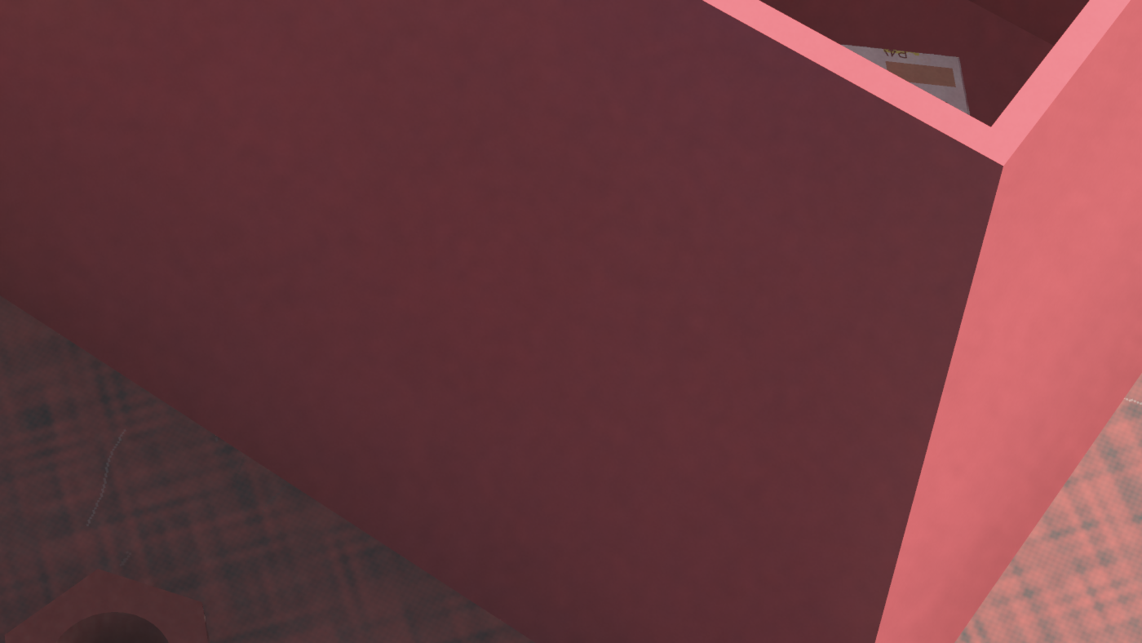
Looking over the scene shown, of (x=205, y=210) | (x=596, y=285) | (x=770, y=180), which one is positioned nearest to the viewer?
(x=770, y=180)

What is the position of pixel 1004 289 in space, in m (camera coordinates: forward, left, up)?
(0.393, -0.063, 0.005)

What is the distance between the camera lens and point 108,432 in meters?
0.575

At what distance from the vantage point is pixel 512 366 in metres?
0.469

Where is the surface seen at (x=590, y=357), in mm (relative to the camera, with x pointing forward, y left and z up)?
(450, -3, -6)

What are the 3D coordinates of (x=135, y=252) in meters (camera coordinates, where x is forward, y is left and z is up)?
(0.532, 0.086, 0.014)

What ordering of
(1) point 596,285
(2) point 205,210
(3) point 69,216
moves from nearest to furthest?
(1) point 596,285, (2) point 205,210, (3) point 69,216

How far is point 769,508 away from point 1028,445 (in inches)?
2.74

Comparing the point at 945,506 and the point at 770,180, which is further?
the point at 945,506

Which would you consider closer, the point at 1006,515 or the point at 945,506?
the point at 945,506

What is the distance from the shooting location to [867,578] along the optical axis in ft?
1.465

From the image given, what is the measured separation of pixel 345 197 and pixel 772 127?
11.2 centimetres

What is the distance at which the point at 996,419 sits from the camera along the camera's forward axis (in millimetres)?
449

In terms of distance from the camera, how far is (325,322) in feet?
1.648

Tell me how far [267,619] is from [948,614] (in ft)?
0.452

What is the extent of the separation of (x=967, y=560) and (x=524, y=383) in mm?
96

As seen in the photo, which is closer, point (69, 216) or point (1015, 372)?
point (1015, 372)

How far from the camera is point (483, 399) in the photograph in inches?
19.11

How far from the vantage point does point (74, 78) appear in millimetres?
493

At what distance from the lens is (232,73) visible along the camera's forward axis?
1.490ft

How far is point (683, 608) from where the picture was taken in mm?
497

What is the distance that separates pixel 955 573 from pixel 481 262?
0.379 ft

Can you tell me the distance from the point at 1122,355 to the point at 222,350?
0.180m
